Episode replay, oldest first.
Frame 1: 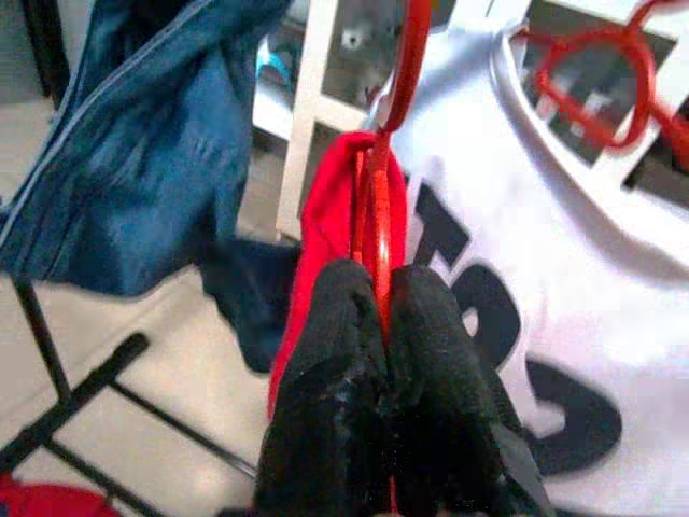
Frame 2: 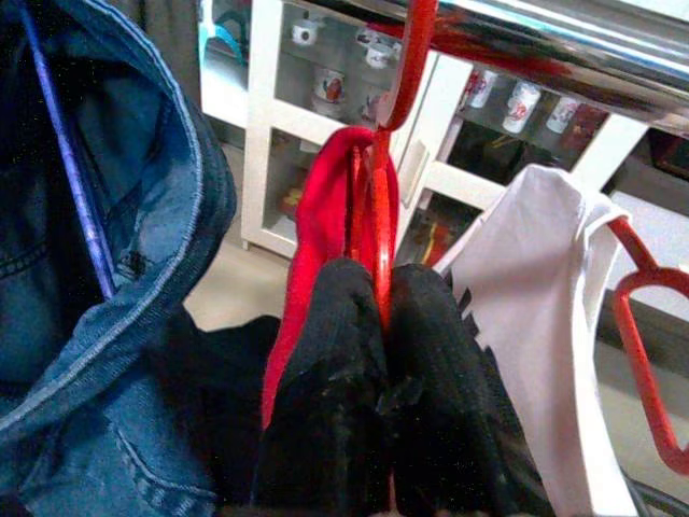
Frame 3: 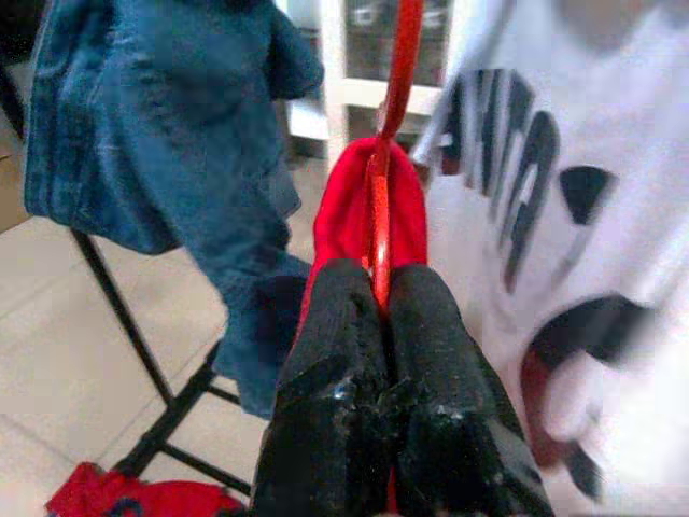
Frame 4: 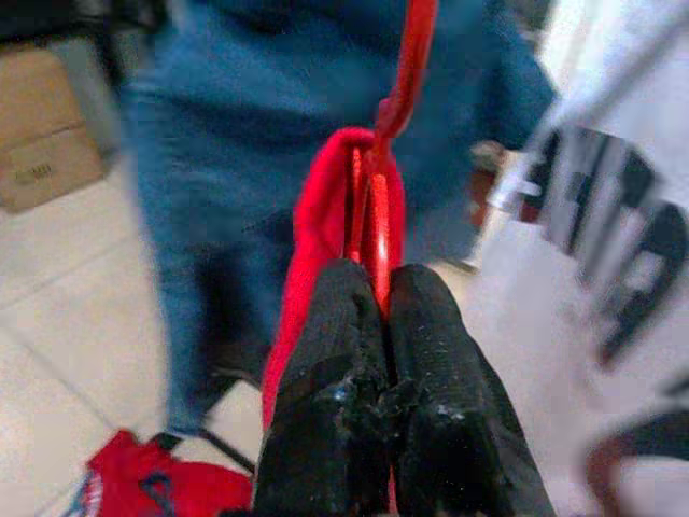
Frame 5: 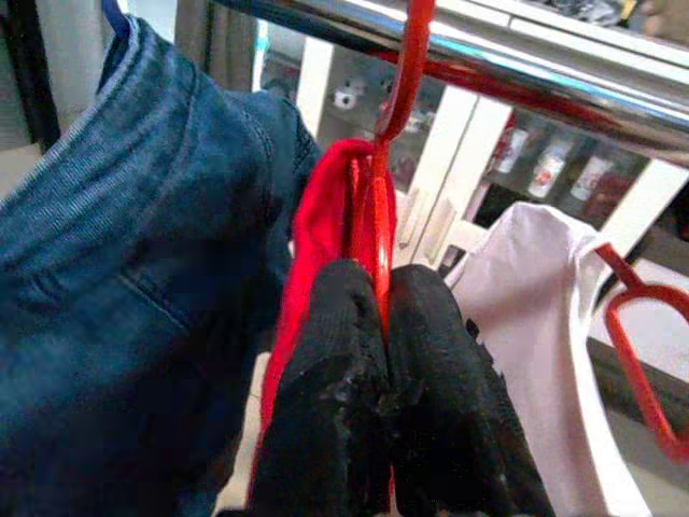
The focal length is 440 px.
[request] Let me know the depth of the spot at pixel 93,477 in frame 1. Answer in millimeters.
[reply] 742 millimeters
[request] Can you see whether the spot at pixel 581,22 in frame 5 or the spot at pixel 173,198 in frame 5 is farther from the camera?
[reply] The spot at pixel 581,22 in frame 5
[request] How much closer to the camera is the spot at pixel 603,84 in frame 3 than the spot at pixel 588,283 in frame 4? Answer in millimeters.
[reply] 107 millimeters
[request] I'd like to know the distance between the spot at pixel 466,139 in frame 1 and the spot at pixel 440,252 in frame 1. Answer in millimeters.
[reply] 73 millimeters
